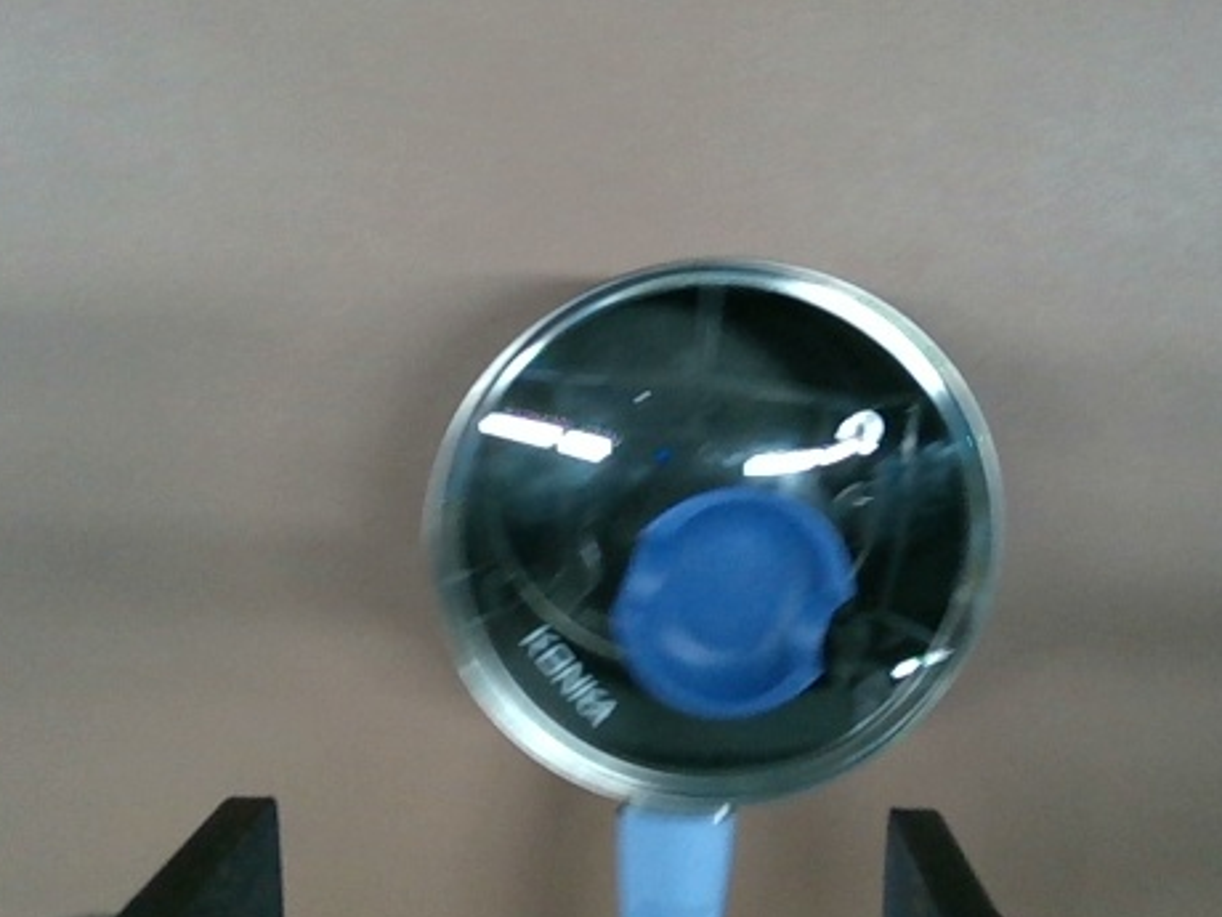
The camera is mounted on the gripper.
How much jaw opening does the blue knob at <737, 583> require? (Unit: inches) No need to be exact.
2
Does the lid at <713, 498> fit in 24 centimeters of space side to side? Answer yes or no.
yes
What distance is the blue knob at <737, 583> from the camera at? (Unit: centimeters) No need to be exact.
26
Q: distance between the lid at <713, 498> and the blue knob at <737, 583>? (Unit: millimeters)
23
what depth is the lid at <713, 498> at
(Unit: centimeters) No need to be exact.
26
